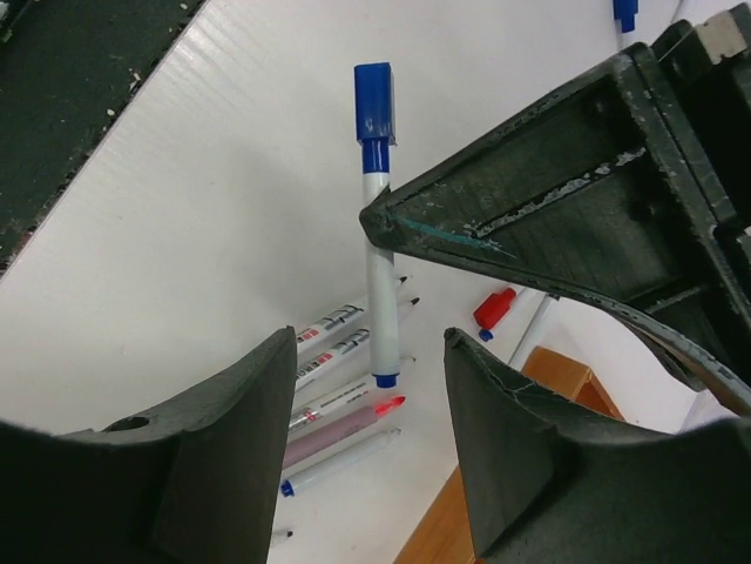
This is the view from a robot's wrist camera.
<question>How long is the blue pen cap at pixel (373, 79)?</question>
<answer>Roughly 2.2 cm.</answer>
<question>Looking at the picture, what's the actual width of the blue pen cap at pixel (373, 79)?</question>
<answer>Roughly 1.1 cm.</answer>
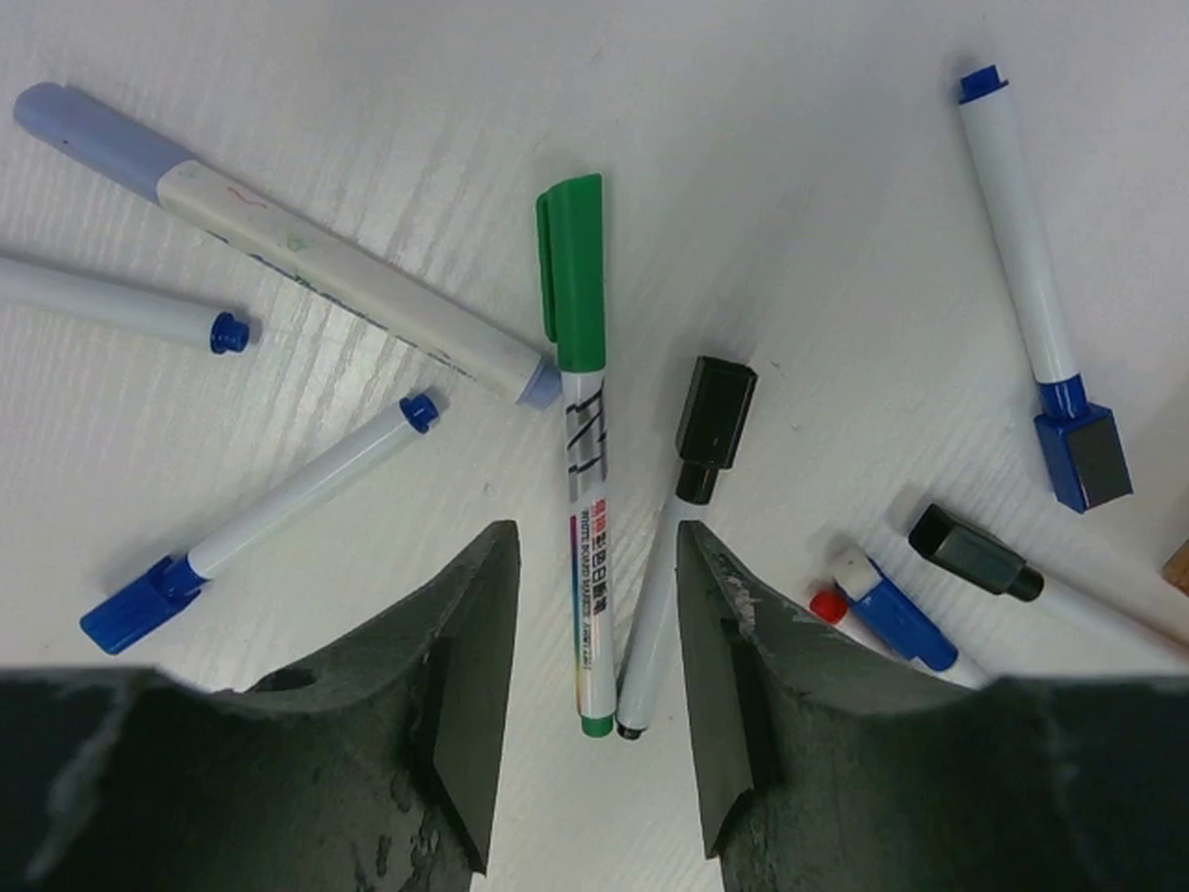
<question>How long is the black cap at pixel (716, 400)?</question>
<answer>Roughly 3.4 cm.</answer>
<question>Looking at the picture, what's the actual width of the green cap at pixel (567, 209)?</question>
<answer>Roughly 1.4 cm.</answer>
